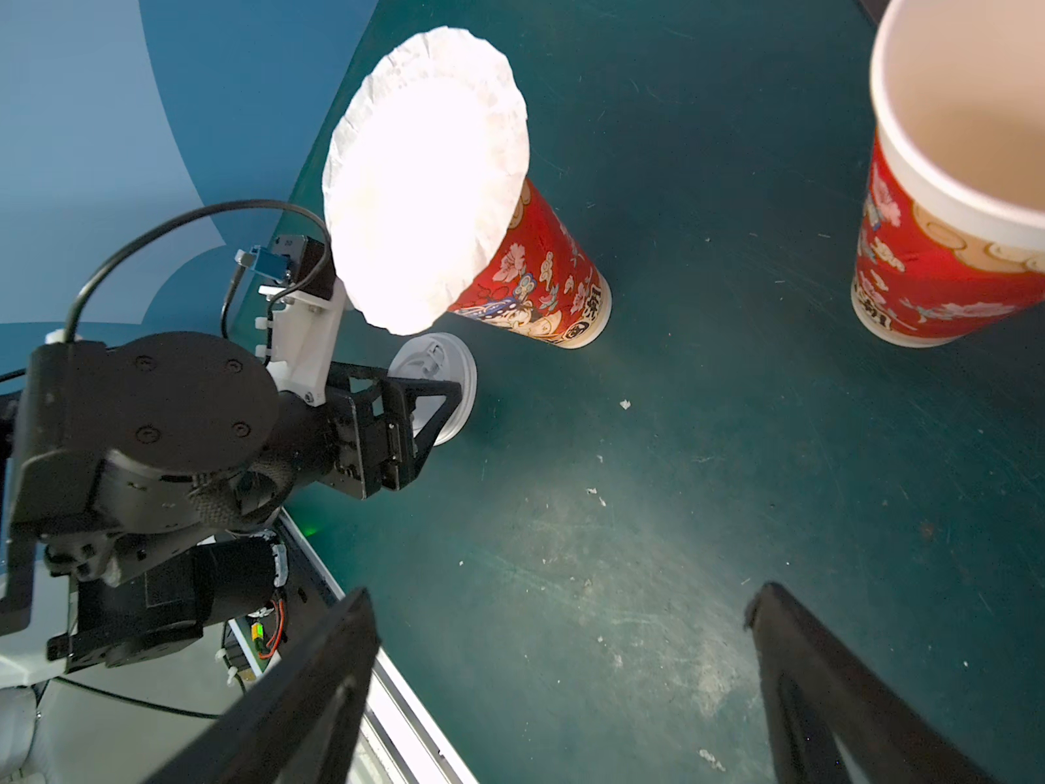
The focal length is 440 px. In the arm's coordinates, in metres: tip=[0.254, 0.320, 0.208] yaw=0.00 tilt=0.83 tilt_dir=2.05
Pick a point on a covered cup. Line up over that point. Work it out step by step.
Covered cup: pixel (537, 270)
Going straight down, the gripper lands at: (699, 546)
Gap right in the picture ~ -0.048 m
Gap up in the picture ~ 0.127 m
Picture right, in the arm's axes = (cos(yaw), sin(yaw)) = (cos(0.00), sin(0.00)) = (1.000, 0.000)
Picture up, in the arm's axes = (-sin(yaw), cos(yaw)) = (0.000, 1.000)
Move = gap right * picture right + gap up * picture up = -0.048 * (1.000, 0.000) + 0.127 * (0.000, 1.000) = (-0.048, 0.127) m
New position = tip + move = (0.254, 0.320) + (-0.048, 0.127) = (0.206, 0.447) m
Length of the move = sqrt((-0.048)**2 + 0.127**2) = 0.136 m
Lined up to begin with (within 0.02 m)? 0.136 >= 0.02, so no
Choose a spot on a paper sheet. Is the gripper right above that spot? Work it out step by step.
Paper sheet: pixel (426, 178)
Going straight down, the gripper lands at: (699, 546)
Gap right in the picture ~ -0.065 m
Gap up in the picture ~ 0.139 m
Picture right, in the arm's axes = (cos(yaw), sin(yaw)) = (cos(0.00), sin(0.00)) = (1.000, 0.000)
Picture up, in the arm's axes = (-sin(yaw), cos(yaw)) = (0.000, 1.000)
Move = gap right * picture right + gap up * picture up = -0.065 * (1.000, 0.000) + 0.139 * (0.000, 1.000) = (-0.065, 0.139) m
New position = tip + move = (0.254, 0.320) + (-0.065, 0.139) = (0.189, 0.459) m
Length of the move = sqrt((-0.065)**2 + 0.139**2) = 0.153 m
Lined up (within 0.02 m)? 0.153 >= 0.02, so no
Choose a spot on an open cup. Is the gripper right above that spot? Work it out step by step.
Open cup: pixel (931, 284)
Going straight down, the gripper lands at: (699, 546)
Gap right in the picture ~ 0.101 m
Gap up in the picture ~ 0.093 m
Picture right, in the arm's axes = (cos(yaw), sin(yaw)) = (cos(0.00), sin(0.00)) = (1.000, 0.000)
Picture up, in the arm's axes = (-sin(yaw), cos(yaw)) = (0.000, 1.000)
Move = gap right * picture right + gap up * picture up = 0.101 * (1.000, 0.000) + 0.093 * (0.000, 1.000) = (0.101, 0.093) m
New position = tip + move = (0.254, 0.320) + (0.101, 0.093) = (0.355, 0.413) m
Length of the move = sqrt(0.101**2 + 0.093**2) = 0.137 m
Lined up (within 0.02 m)? 0.137 >= 0.02, so no
